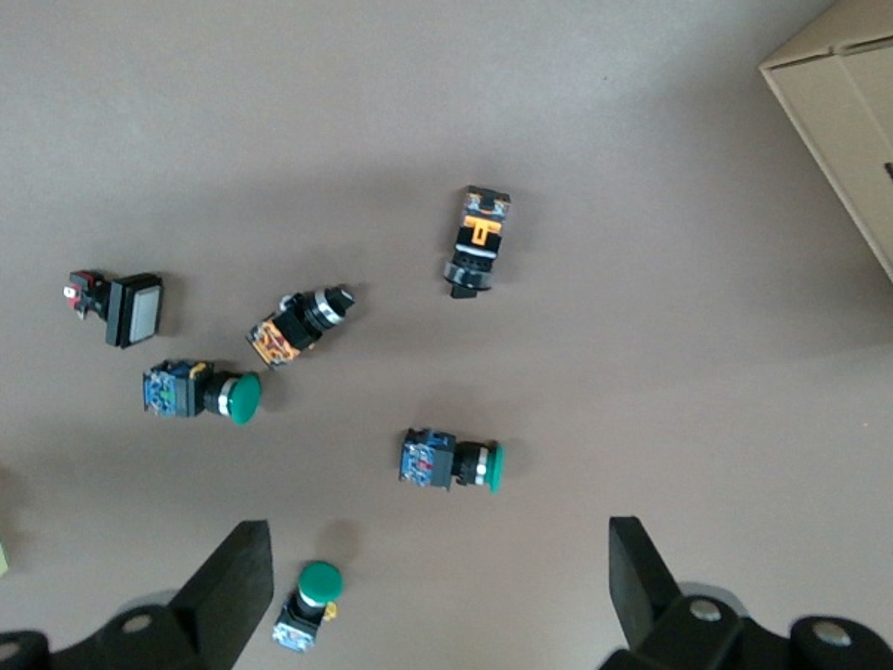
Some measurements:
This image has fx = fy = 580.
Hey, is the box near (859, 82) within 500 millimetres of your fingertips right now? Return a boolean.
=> true
